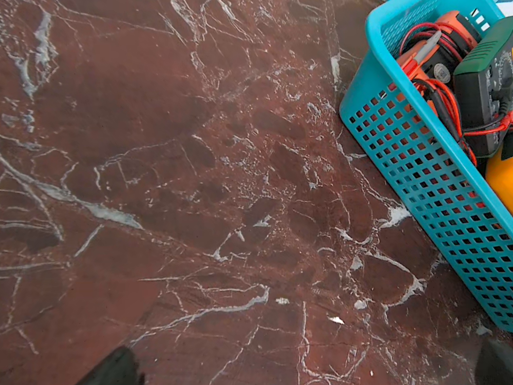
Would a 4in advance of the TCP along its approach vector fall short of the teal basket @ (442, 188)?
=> yep
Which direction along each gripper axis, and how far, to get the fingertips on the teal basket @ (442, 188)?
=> right by 11.7cm, down by 7.4cm, forward by 20.4cm
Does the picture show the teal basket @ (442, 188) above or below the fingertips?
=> above
